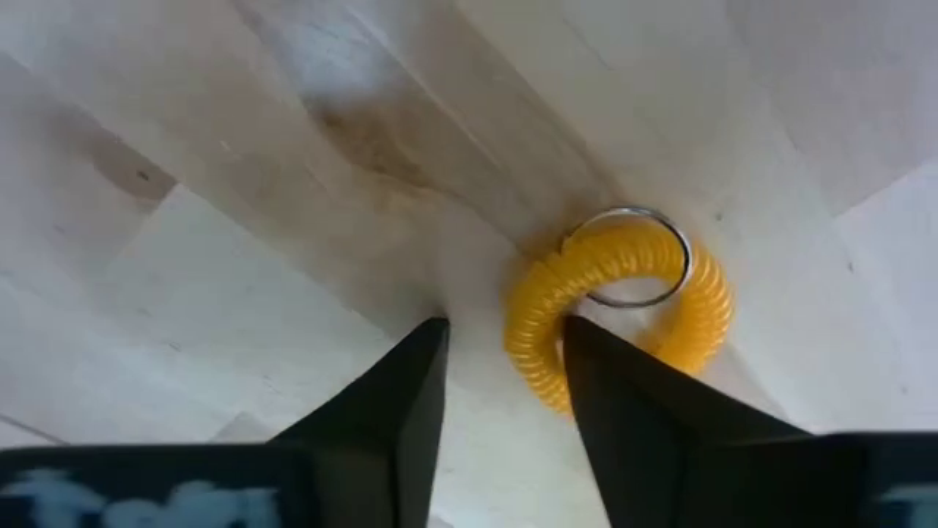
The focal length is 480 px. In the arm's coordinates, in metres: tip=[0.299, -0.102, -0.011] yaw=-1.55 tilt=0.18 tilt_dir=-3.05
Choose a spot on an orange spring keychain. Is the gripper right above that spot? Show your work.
Orange spring keychain: pixel (616, 299)
Spot straight below the gripper: (513, 343)
Offset right in the picture ≈ 0.022 m
Offset up in the picture ≈ 0.011 m
Picture right, in the arm's axes = (cos(yaw), sin(yaw)) = (cos(-1.55), sin(-1.55)) = (0.021, -1.000)
Picture up, in the arm's axes = (-sin(yaw), cos(yaw)) = (1.000, 0.021)
Move = offset right × picture right + offset up × picture up = 0.022 × (0.021, -1.000) + 0.011 × (1.000, 0.021) = (0.011, -0.022) m
Target = tip + move = (0.299, -0.102) + (0.011, -0.022) = (0.310, -0.124) m
Length of the move = √(0.011² + (-0.022)²) = 0.025 m
Lined up (within 0.02 m)? 0.025 ≥ 0.02, so no
